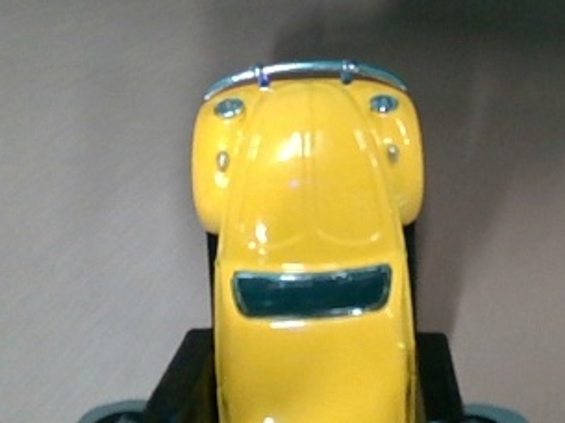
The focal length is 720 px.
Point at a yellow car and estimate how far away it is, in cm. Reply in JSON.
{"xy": [308, 166], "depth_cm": 14.2}
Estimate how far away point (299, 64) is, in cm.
17.6
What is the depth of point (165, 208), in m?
0.20
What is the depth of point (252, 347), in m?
0.14
